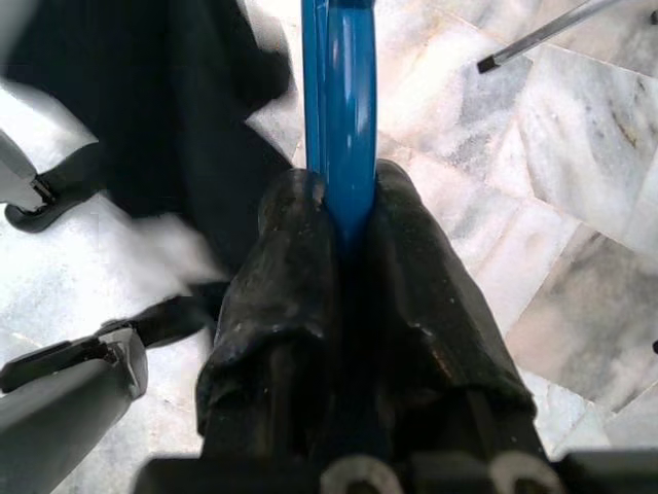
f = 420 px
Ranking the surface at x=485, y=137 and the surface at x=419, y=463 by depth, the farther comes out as the surface at x=485, y=137.
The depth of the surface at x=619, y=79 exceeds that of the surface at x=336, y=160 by 76 centimeters.
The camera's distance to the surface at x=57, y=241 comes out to 68 centimeters.
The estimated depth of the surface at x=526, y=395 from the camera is 7 centimeters.
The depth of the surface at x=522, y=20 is 80 centimeters.
